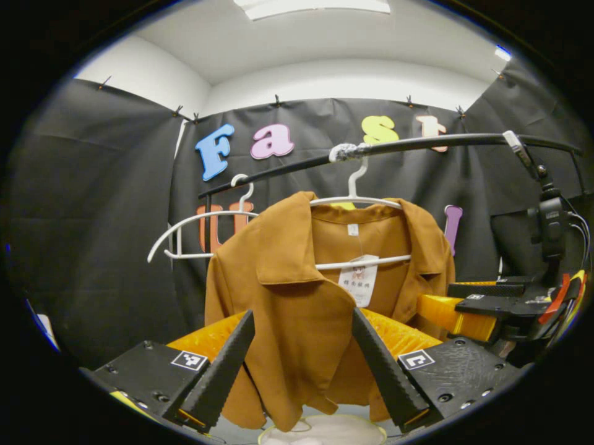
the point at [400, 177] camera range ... 75.9 centimetres.
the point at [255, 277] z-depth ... 21.0 centimetres.
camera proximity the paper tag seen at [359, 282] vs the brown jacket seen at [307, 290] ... The brown jacket.
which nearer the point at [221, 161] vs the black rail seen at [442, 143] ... The black rail seen at [442, 143].
